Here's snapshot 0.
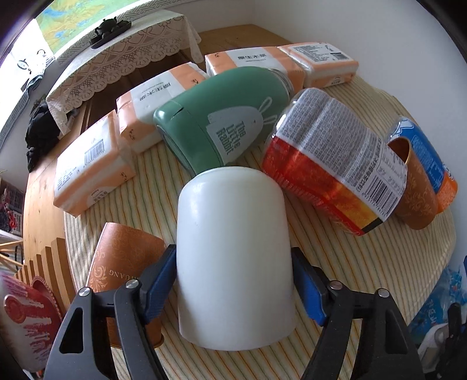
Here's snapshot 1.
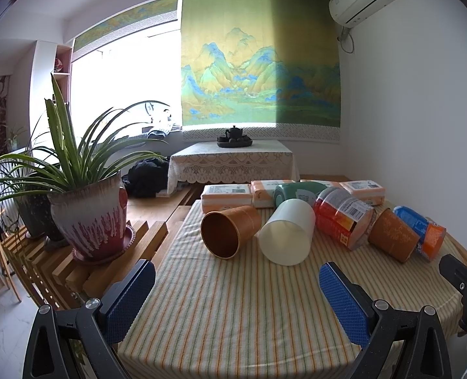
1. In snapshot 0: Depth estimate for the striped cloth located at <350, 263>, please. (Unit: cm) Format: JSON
{"result_cm": 13.9}
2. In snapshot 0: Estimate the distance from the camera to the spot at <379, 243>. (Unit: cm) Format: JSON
{"result_cm": 14.2}
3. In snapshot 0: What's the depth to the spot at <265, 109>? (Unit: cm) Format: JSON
{"result_cm": 12.2}
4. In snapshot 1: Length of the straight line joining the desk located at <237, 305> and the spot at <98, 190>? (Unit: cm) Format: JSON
{"result_cm": 26.0}
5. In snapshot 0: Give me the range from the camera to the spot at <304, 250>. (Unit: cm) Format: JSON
{"result_cm": 14.6}
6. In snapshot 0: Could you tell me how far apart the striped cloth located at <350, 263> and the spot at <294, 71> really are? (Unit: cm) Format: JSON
{"result_cm": 22.3}
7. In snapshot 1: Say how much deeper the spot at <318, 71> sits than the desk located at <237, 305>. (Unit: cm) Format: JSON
{"result_cm": 126.3}
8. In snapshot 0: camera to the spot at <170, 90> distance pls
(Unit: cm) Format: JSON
{"result_cm": 15.6}
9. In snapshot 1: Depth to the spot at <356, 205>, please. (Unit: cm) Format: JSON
{"result_cm": 27.6}
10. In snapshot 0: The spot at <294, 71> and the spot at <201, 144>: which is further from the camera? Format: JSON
{"result": "spot at <294, 71>"}
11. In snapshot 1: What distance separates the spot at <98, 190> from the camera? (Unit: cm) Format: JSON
{"result_cm": 25.8}
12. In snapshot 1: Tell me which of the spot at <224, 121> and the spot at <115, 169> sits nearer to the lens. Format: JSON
{"result": "spot at <115, 169>"}
